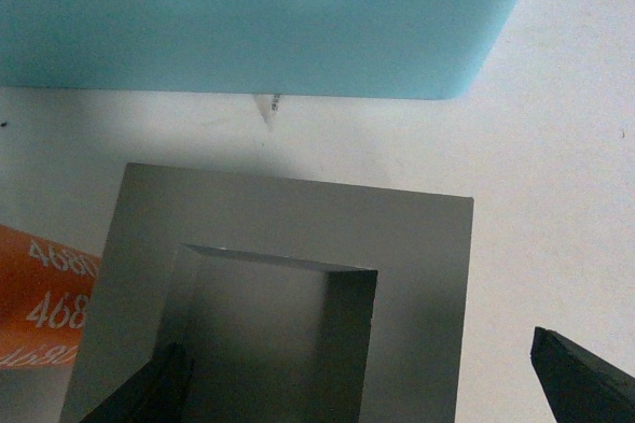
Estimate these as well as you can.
Where would the orange cylinder at (x=27, y=285) land, top or bottom, once the image is given a quarter-turn clockwise?

Top

To drag the orange cylinder at (x=27, y=285) away from the centre of the photo, which way should it be pulled, right or left?

Left

